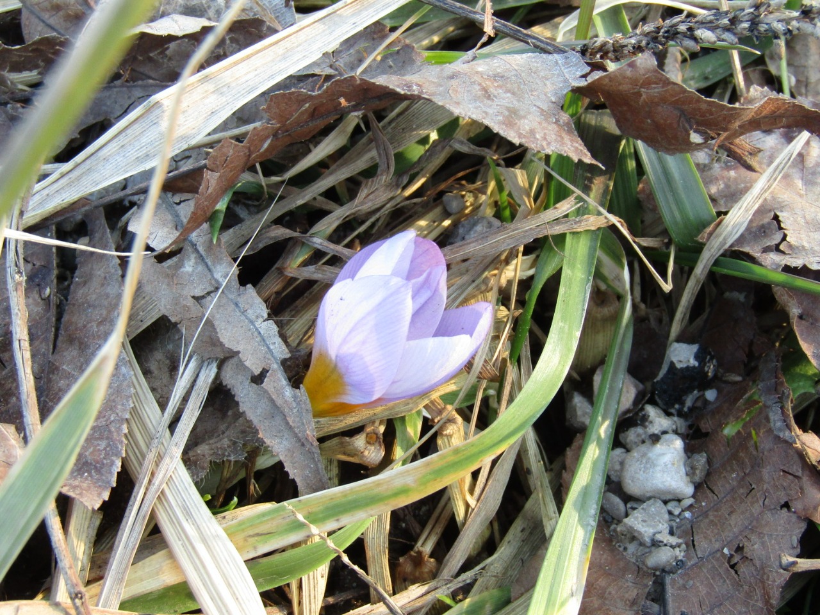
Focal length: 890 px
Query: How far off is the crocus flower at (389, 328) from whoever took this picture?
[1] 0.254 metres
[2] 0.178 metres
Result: 2
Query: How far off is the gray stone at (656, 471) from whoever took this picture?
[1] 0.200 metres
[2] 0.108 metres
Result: 1
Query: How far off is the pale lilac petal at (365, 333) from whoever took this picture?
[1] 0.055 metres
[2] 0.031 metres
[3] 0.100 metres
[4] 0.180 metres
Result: 4
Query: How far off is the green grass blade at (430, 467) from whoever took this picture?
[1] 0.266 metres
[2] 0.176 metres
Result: 2
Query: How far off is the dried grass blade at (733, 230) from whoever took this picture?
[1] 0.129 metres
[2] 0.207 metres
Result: 2
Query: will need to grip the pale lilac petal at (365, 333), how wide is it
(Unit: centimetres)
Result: 1.8 centimetres
